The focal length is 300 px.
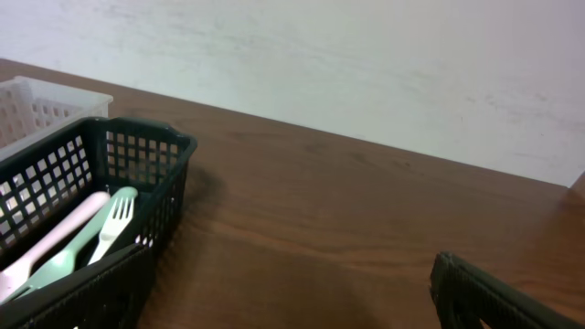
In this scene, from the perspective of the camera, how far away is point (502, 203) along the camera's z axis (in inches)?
19.65

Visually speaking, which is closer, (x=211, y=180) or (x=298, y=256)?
(x=298, y=256)

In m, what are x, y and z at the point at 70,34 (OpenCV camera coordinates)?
(-0.430, -0.253, 0.577)

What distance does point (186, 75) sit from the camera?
58.8 cm

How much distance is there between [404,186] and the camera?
1.594 ft

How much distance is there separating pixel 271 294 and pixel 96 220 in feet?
0.613

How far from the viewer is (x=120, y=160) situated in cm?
33.8

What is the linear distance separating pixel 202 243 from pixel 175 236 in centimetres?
3.0

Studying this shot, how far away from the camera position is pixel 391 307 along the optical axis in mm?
284

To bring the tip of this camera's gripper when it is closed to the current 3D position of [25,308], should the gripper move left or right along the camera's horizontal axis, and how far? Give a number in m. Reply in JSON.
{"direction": "left", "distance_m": 0.051}

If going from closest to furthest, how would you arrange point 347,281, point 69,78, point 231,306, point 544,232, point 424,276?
point 231,306 → point 347,281 → point 424,276 → point 544,232 → point 69,78

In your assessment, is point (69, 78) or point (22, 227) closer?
point (22, 227)

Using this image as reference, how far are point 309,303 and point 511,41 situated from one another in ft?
1.754

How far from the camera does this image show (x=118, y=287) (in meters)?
0.080

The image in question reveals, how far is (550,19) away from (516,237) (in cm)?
35.3

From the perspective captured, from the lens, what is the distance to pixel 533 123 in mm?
558

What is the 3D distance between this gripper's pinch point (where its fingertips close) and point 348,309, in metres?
0.214

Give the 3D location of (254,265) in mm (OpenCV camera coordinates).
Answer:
(-35, 103, 298)

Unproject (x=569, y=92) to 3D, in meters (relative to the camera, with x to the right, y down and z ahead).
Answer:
(0.500, -0.126, 0.525)

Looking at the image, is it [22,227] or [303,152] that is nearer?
[22,227]

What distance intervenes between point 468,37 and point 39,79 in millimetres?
798

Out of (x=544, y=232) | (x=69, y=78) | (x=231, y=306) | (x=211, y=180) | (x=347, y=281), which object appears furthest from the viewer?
(x=69, y=78)

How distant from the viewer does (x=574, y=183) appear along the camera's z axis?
0.607 meters

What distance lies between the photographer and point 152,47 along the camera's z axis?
0.567 meters

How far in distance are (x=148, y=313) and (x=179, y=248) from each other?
7.0cm

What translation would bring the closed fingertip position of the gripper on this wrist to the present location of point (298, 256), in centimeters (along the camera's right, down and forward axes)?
(1.0, 6.6, 22.5)

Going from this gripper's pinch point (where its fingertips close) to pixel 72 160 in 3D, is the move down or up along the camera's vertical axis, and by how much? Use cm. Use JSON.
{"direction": "up", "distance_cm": 3.8}
